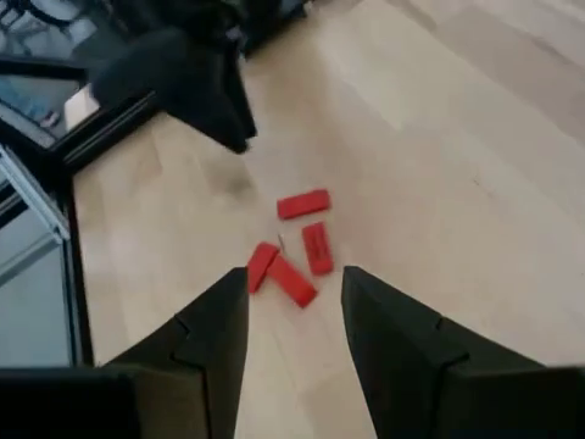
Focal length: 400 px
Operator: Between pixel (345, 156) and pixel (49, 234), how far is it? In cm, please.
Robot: 40.6 centimetres
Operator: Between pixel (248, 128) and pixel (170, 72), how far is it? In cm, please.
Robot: 12.3 centimetres
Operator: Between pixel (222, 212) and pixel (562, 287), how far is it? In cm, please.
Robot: 29.5 centimetres
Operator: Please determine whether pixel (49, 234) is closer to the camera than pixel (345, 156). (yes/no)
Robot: no
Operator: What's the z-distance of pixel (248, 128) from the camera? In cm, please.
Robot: 32.2 centimetres
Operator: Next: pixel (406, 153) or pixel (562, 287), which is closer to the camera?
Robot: pixel (562, 287)
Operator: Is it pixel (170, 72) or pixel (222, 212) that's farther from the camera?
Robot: pixel (222, 212)
